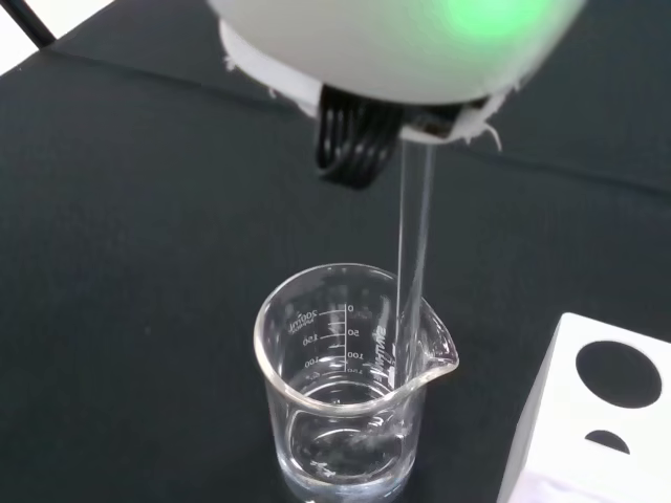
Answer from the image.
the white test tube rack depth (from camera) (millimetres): 222
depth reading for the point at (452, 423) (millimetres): 314
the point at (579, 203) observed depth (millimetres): 425
